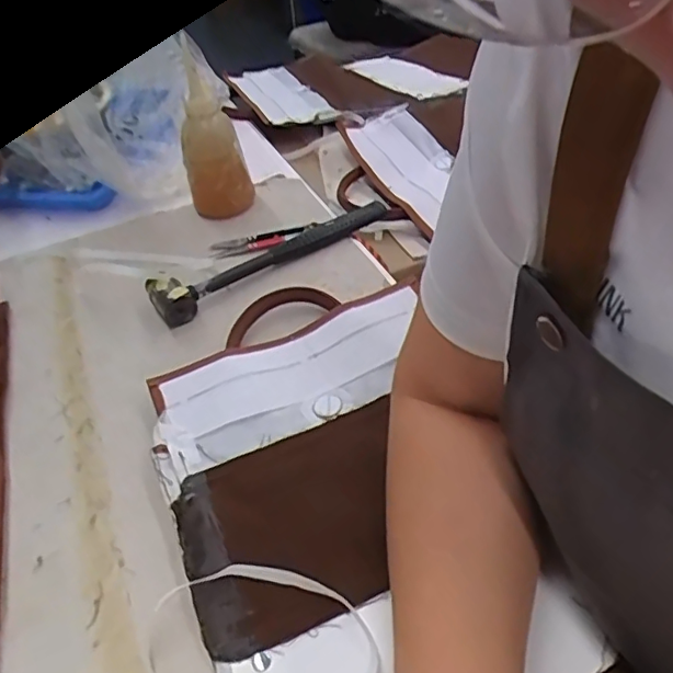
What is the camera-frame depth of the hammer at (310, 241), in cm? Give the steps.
Edge pixels: (148, 296), (386, 214)
Real size across the view ≈ 23.8 cm
Size in pixels = √((386 − 148)² + (296 − 214)²) = 252 px
Focal length ≈ 620 px
Distance from the camera = focal length × real size / size in pixels = 620 × 23.8 / 252 = 58.6 cm
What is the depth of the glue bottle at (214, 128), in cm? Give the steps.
Edge pixels: (179, 32), (240, 214)
Real size across the view ≈ 18.9 cm
Size in pixels = √((240 − 179)² + (214 − 32)²) = 192 px
Distance from the camera = focal length × real size / size in pixels = 620 × 18.9 / 192 = 61.0 cm
